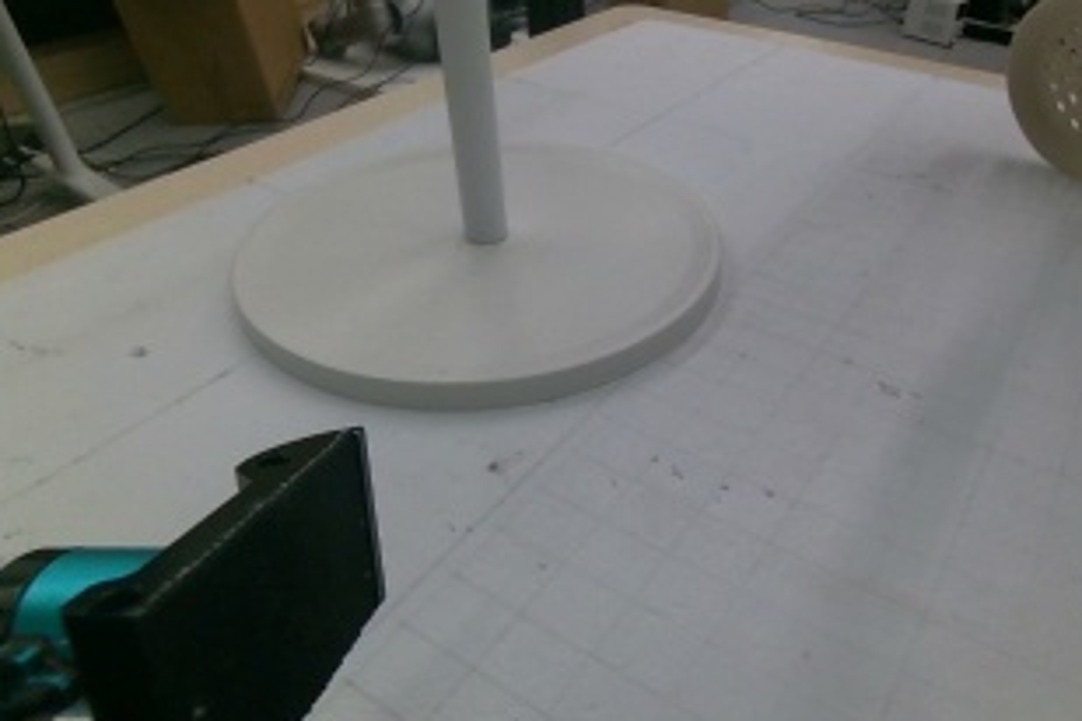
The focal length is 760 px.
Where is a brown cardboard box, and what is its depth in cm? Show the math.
Position in the image: (218, 47)
Opposite edges: (141, 61), (302, 61)
Apparent size = 302 - 141 = 161 px
Real size: about 41.5 cm
Distance = focal length * real size / apparent size = 760 * 41.5 / 161 = 195.9 cm
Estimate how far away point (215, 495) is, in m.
0.236
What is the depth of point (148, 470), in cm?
24.3
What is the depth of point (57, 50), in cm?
204.3
